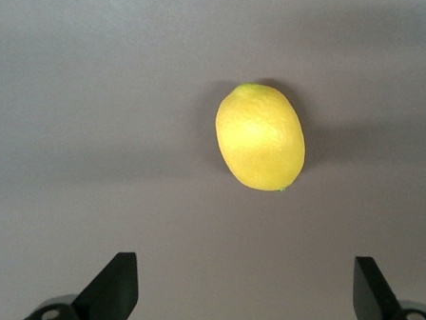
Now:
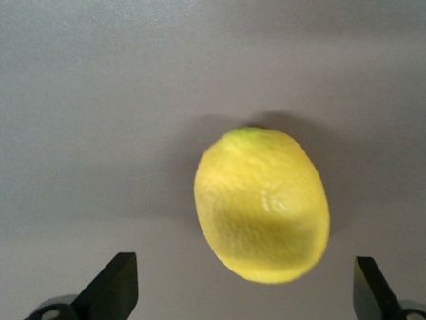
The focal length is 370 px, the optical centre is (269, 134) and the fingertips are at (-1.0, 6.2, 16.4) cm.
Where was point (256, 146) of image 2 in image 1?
[256, 92]
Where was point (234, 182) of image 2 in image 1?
[242, 113]
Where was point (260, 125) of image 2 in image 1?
[259, 85]
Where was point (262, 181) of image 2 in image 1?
[260, 112]
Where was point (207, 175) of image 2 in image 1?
[225, 111]
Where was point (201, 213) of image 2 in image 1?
[220, 137]
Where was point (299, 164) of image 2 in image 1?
[283, 105]
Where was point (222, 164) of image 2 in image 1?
[235, 103]
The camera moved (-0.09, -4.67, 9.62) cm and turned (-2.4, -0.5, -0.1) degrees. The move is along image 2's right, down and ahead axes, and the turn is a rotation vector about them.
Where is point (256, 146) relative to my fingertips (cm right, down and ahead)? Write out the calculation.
Same point in image 1: (256, 92)
Lens distortion: small
With the camera's turn undone = (256, 92) rotated by (2.4, 0.5, 0.1) degrees = (259, 76)
Disparity in y = 76 − 146 = -70 px
Pixels from centre = 76 − 134 = -58 px
Depth = (focal length × move down − pixels from centre × move ahead) / disparity = (370 × (-4.67) − (-58) × 9.62) / (-70) = (-1727.9 − (-557.96)) / (-70) = -1169.94 / (-70) = 16.7 cm
Right of the camera = (x − centre x) × depth / focal length = (256 − 269) × 16.7 / 370 = -0.6 cm
Down from the camera = (y − centre y) × depth / focal length = (146 − 134) × 16.7 / 370 = 0.5 cm
Offset = (right, down, depth) − fingertips = (-0.6, 0.5, 16.7) − (-1.0, 6.2, 16.4) = (0.4, -5.7, 0.3) cm
Would closing now pinch that exact spot? no
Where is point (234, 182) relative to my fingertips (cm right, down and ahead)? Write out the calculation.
Same point in image 1: (242, 113)
Lens distortion: small
With the camera's turn undone = (242, 113) rotated by (2.4, 0.5, 0.1) degrees = (245, 97)
Disparity in y = 97 − 182 = -85 px
Pixels from centre = 97 − 134 = -37 px
Depth = (focal length × move down − pixels from centre × move ahead) / disparity = (370 × (-4.67) − (-37) × 9.62) / (-85) = (-1727.9 − (-355.94)) / (-85) = -1371.96 / (-85) = 16.1 cm
Right of the camera = (x − centre x) × depth / focal length = (234 − 269) × 16.1 / 370 = -1.5 cm
Down from the camera = (y − centre y) × depth / focal length = (182 − 134) × 16.1 / 370 = 2.1 cm
Offset = (right, down, depth) − fingertips = (-1.5, 2.1, 16.1) − (-1.0, 6.2, 16.4) = (-0.5, -4.1, -0.3) cm
Would closing now pinch that exact spot? no
